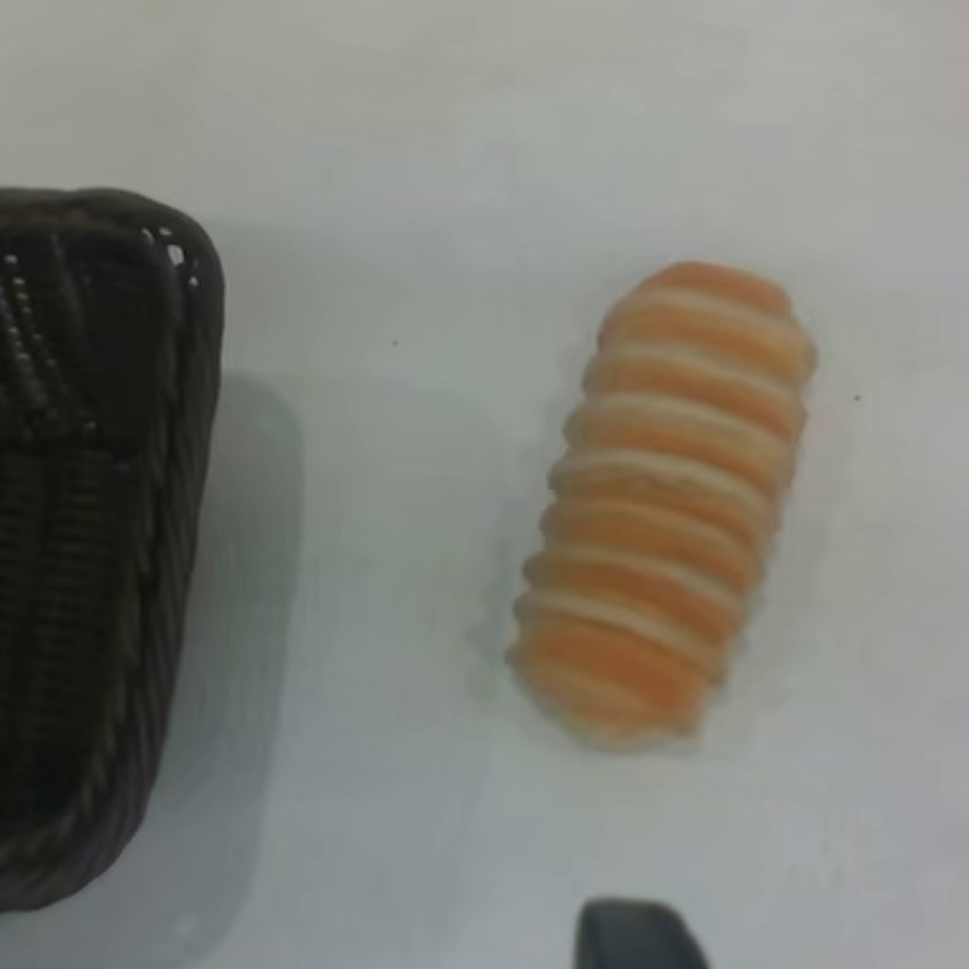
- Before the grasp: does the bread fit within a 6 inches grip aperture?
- Yes.
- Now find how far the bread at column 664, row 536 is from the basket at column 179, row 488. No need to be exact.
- Best guess: 5 inches.
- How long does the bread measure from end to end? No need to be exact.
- Maybe 6 inches.
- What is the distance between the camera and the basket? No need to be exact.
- Looks like 15 inches.
